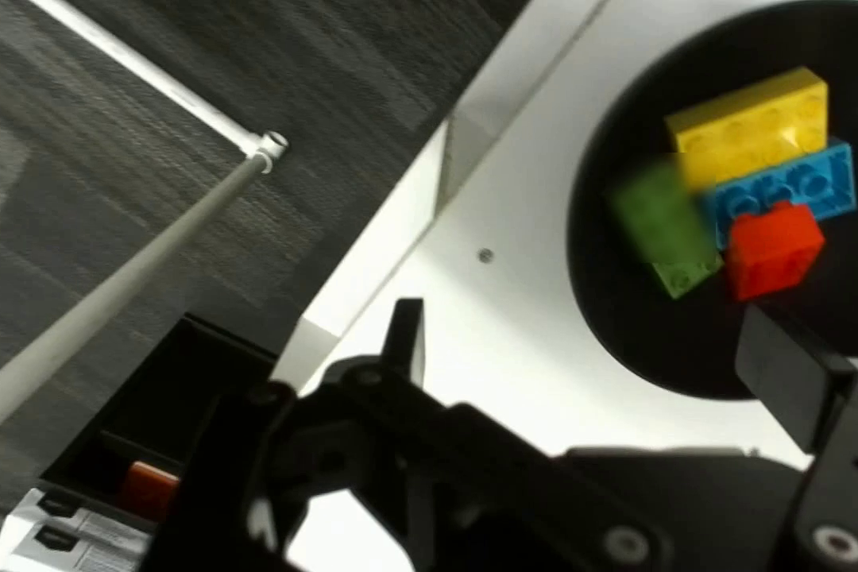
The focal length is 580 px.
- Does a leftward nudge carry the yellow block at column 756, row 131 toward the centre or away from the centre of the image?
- toward the centre
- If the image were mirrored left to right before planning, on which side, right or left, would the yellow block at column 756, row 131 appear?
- left
